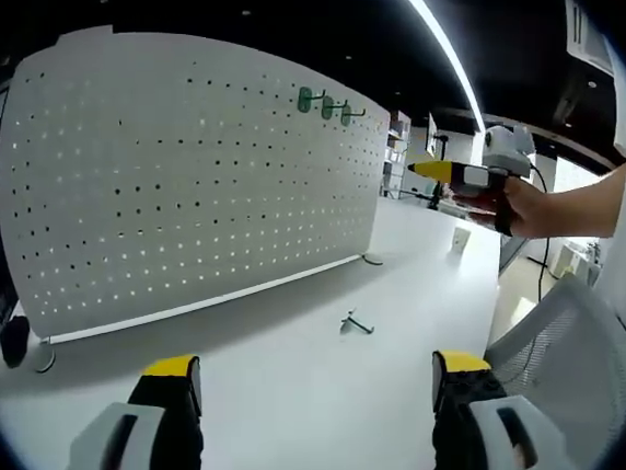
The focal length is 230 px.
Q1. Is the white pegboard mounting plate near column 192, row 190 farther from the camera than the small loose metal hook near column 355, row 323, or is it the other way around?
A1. small loose metal hook

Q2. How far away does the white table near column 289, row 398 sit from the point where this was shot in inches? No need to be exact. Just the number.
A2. 7

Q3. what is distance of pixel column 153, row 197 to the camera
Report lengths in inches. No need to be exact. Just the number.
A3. 9

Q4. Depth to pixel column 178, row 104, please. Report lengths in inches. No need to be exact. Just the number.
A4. 8

